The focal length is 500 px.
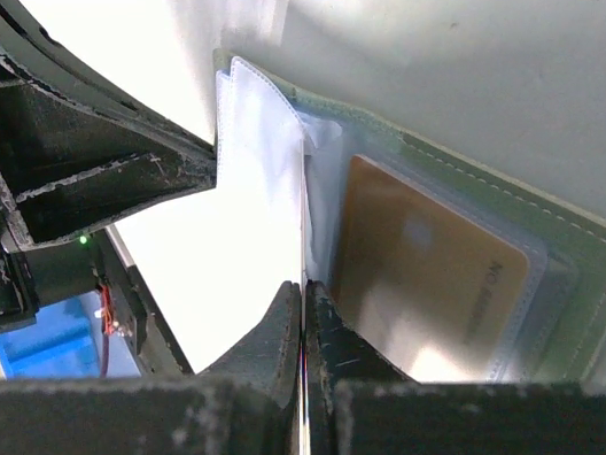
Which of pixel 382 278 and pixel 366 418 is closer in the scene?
pixel 366 418

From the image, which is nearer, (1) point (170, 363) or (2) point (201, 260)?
(2) point (201, 260)

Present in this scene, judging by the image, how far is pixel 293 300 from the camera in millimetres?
124

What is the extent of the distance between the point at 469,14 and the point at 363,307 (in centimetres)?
8.8

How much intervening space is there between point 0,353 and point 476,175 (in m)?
0.679

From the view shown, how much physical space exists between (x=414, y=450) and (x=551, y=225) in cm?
8.4

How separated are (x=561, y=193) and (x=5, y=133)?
16.5 centimetres

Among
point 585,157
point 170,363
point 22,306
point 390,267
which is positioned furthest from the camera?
point 22,306

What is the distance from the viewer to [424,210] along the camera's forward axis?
5.05 inches

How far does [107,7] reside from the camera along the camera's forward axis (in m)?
0.289

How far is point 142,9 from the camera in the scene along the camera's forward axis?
0.803 ft

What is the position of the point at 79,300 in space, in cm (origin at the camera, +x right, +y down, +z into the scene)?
(-30.9, 10.1, 68.2)

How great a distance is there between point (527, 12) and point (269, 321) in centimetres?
8.1

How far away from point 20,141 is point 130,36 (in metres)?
0.129

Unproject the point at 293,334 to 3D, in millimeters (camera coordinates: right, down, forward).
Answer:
(-2, 22, 101)

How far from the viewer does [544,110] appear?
9.6cm

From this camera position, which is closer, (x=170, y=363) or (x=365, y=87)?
(x=365, y=87)

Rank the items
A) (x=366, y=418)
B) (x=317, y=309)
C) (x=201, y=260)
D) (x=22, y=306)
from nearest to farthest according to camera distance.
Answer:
(x=366, y=418) → (x=317, y=309) → (x=201, y=260) → (x=22, y=306)

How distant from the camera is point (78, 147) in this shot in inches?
6.91

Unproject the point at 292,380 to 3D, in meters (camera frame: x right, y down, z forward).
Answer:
(-0.002, 0.024, 0.076)

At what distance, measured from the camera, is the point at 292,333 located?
0.334 feet

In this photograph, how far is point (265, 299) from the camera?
0.679 ft

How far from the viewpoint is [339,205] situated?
147 millimetres
